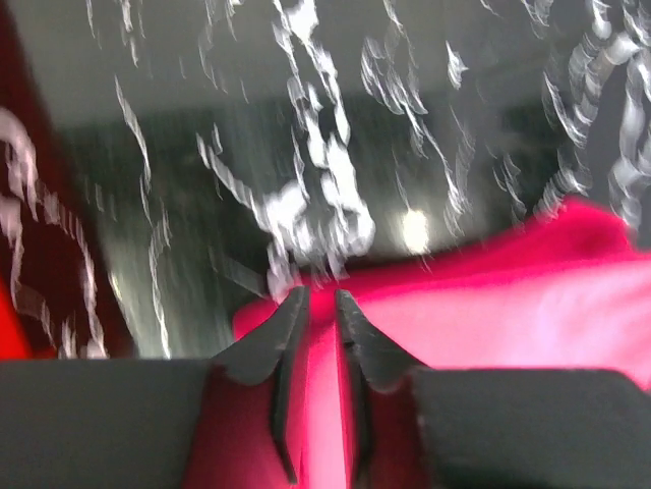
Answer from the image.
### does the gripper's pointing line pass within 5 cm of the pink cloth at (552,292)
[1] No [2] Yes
1

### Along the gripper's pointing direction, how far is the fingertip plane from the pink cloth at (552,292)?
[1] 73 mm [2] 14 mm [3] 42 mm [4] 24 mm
4

